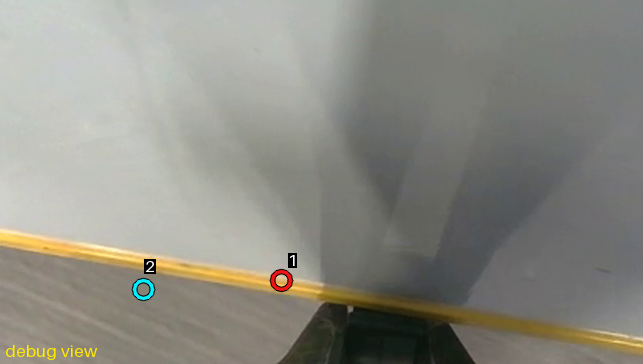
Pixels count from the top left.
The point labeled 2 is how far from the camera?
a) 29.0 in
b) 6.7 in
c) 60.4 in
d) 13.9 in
b)
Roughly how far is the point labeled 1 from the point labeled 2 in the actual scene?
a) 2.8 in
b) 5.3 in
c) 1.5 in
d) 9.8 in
c)
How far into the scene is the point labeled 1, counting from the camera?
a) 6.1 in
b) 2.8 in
a)
